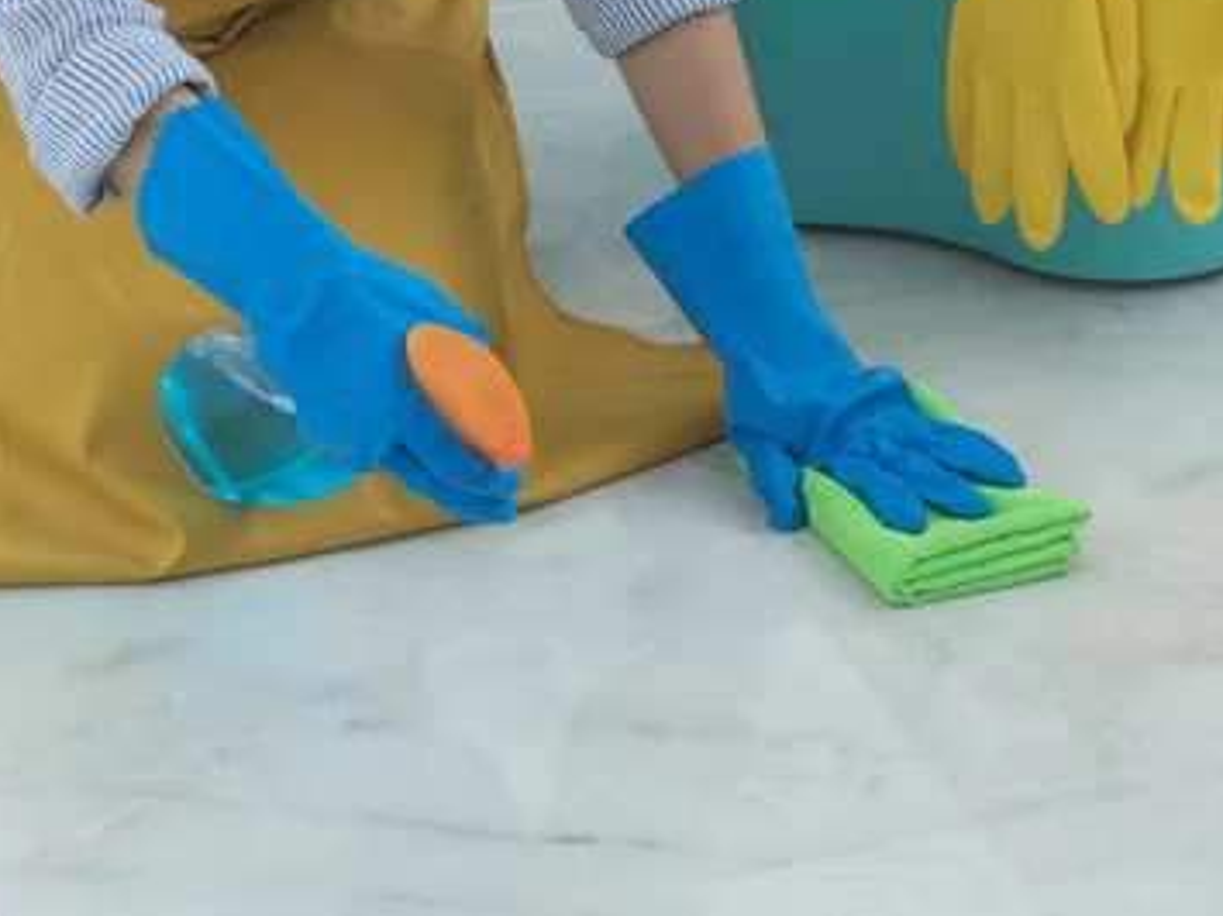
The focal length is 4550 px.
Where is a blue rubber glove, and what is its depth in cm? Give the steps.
Location: (315, 308)
Edge pixels: (163, 129), (494, 518)
Span in the image = √((494 - 163)² + (518 - 129)²) = 511 px
Physical span ≈ 27.6 cm
Depth = focal length · physical span / span in the image = 4550 · 27.6 / 511 = 245.8 cm
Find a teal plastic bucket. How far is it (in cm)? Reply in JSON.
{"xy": [890, 56], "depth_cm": 299.3}
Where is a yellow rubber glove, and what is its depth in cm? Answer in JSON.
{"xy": [1035, 70], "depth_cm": 283.8}
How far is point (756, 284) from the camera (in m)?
2.743
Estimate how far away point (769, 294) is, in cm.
274.4
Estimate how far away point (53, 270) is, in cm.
270.6
